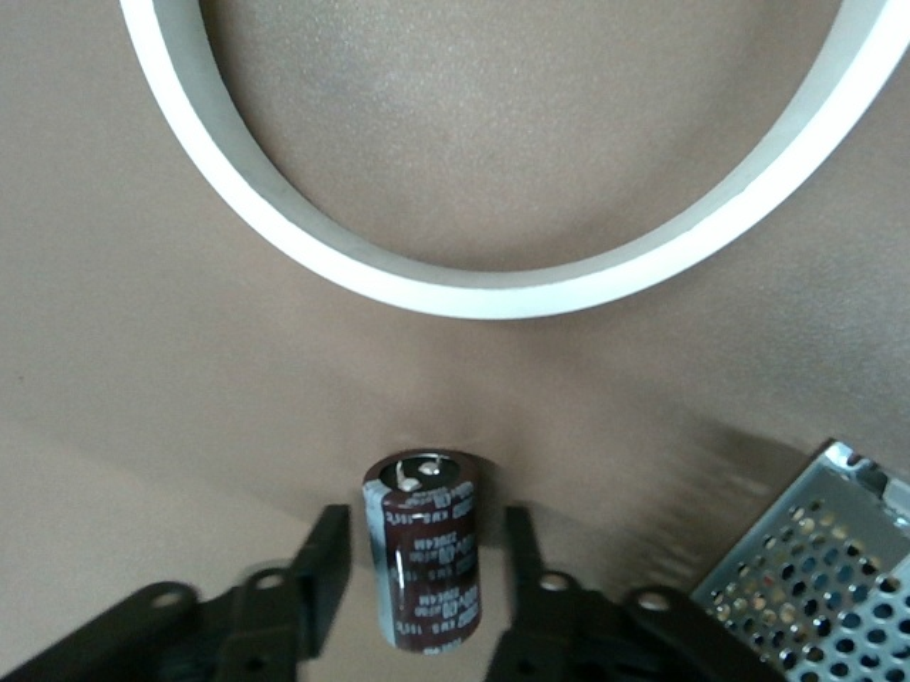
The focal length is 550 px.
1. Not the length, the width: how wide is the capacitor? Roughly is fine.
3cm
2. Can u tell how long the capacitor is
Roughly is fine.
5cm
